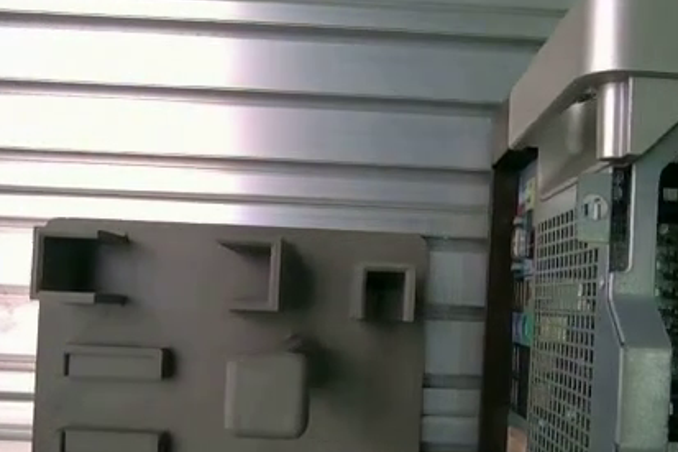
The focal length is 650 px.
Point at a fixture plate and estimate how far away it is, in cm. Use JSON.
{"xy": [186, 383], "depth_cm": 36.7}
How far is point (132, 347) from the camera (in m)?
0.358
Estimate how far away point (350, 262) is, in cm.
37.1
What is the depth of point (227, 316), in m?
0.368
